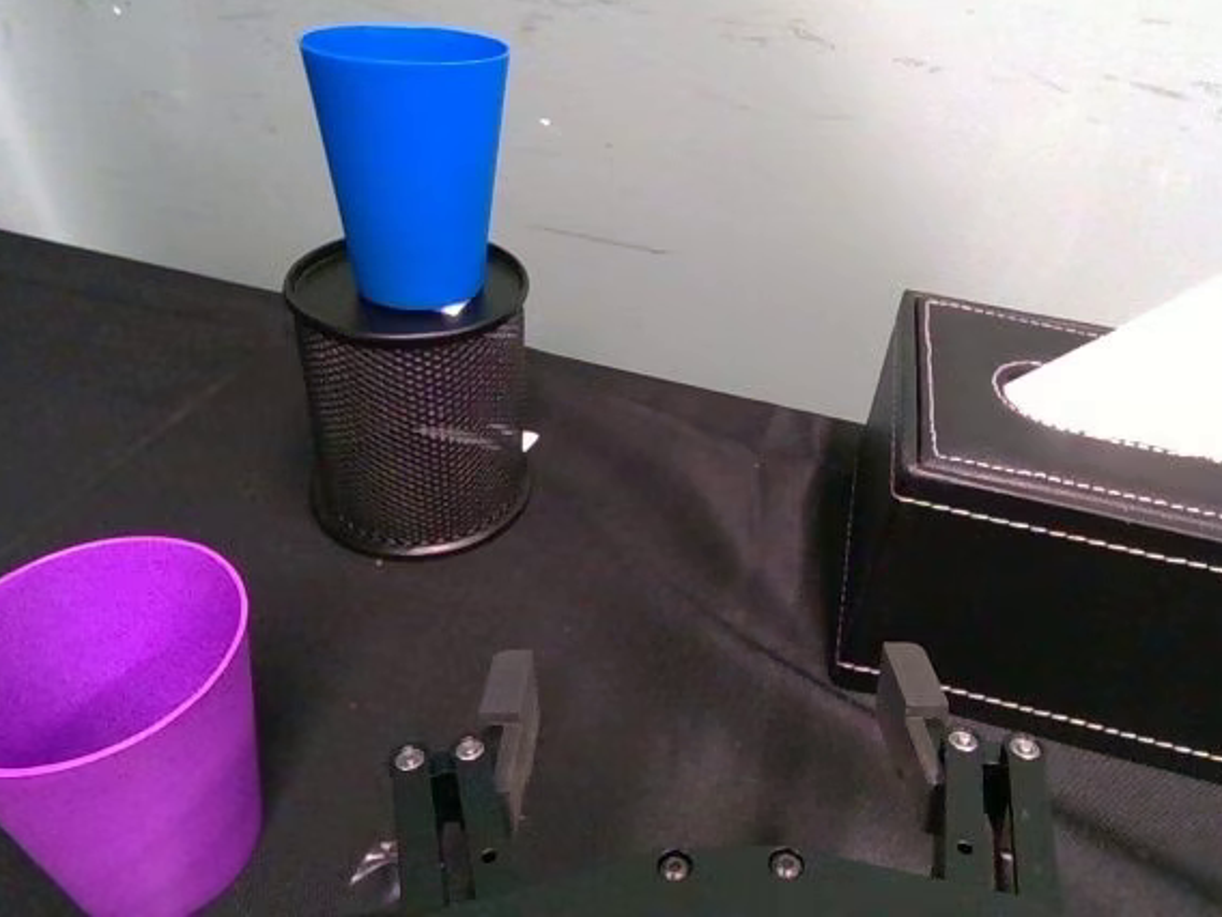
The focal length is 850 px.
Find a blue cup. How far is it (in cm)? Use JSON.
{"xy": [405, 97], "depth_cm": 24.1}
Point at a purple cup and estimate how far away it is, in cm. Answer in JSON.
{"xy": [104, 657], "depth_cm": 20.7}
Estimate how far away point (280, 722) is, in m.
0.26
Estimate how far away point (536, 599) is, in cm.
30.9
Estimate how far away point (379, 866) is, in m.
0.22
